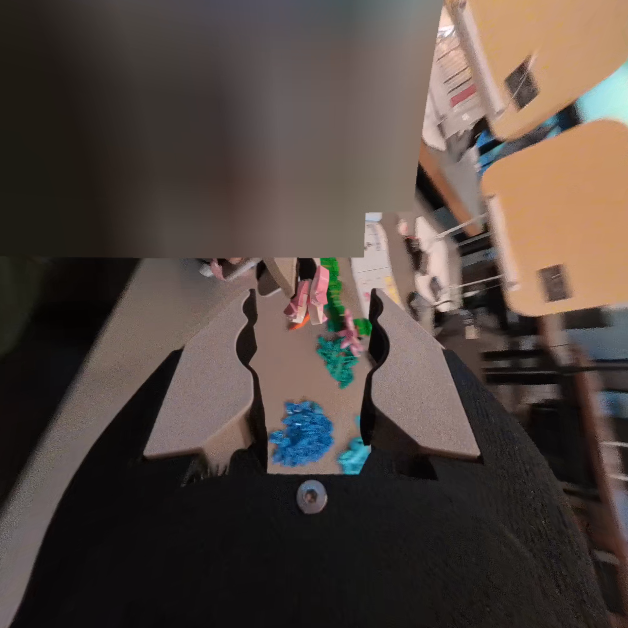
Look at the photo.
Query: Quick one: depth of the spot at pixel (x=1, y=588)? Reply in plain English.
Result: The spot at pixel (x=1, y=588) is at a depth of 160 millimetres.
Query: Quick one: depth of the spot at pixel (x=482, y=43)? Reply in plain English.
Result: The spot at pixel (x=482, y=43) is at a depth of 487 millimetres.
Query: Quick one: depth of the spot at pixel (x=493, y=175)? Reply in plain English.
Result: The spot at pixel (x=493, y=175) is at a depth of 567 millimetres.
Query: Quick one: depth of the spot at pixel (x=348, y=316)? Reply in plain English.
Result: The spot at pixel (x=348, y=316) is at a depth of 347 millimetres.
Query: Quick one: depth of the spot at pixel (x=53, y=369)? Reply in plain English.
Result: The spot at pixel (x=53, y=369) is at a depth of 194 millimetres.
Query: Quick one: depth of the spot at pixel (x=496, y=421)? Reply in plain English.
Result: The spot at pixel (x=496, y=421) is at a depth of 68 millimetres.
